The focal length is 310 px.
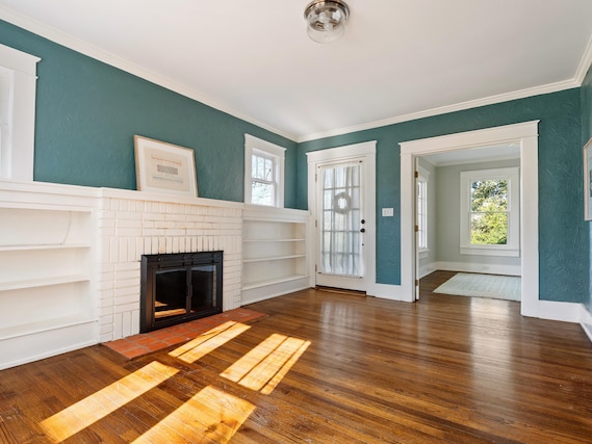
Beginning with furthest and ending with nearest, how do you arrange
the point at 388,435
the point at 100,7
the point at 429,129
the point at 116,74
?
1. the point at 429,129
2. the point at 116,74
3. the point at 100,7
4. the point at 388,435

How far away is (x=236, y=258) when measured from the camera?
397cm

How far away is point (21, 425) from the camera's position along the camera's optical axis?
1.58 meters

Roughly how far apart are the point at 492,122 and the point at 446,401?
3.52 metres

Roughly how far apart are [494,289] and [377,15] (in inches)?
192

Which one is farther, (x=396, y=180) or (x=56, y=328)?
(x=396, y=180)

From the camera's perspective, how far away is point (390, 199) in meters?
4.66

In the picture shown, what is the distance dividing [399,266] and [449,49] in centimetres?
280

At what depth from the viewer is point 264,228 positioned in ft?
16.2

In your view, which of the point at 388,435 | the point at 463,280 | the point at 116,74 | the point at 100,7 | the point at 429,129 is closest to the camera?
the point at 388,435

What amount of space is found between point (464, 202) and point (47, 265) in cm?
807

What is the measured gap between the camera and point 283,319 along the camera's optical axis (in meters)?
3.47

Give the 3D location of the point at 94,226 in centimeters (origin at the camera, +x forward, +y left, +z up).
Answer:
(271, 175, -4)

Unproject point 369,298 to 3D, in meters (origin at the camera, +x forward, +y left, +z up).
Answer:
(4.58, -1.09, -1.14)

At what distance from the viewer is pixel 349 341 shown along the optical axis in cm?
281

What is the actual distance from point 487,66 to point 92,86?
388 centimetres

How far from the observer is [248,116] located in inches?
182

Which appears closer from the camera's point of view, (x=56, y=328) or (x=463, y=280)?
(x=56, y=328)

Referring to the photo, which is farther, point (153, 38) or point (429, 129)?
point (429, 129)

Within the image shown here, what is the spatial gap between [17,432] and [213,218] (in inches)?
95.6

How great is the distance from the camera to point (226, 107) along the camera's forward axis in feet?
14.0

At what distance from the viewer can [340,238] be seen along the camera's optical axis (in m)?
5.19

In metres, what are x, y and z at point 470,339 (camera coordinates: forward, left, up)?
(2.87, -1.63, -1.10)
